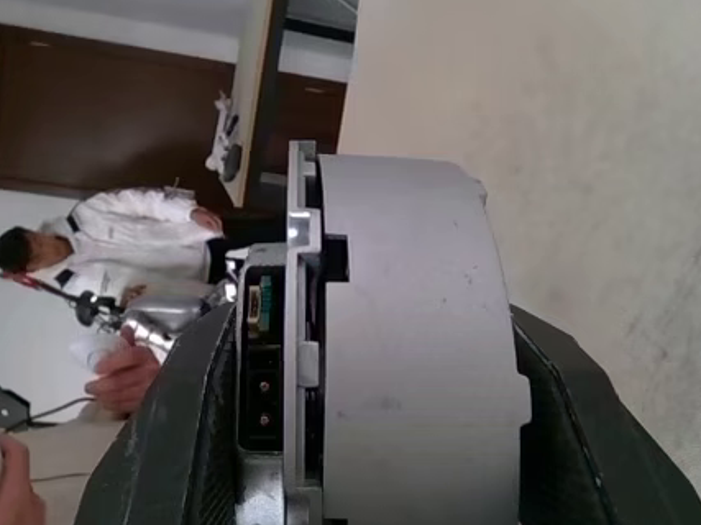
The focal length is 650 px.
the surface at 319,291 camera range: 85 mm
sensor-to-surface at 563,511 distance: 71 mm
the surface at 659,378 depth (from camera): 221 mm
the surface at 283,268 depth estimate: 89 mm
nearest to cam (the surface at 560,333|the surface at 627,136): the surface at 560,333
depth at the surface at 327,327: 76 mm
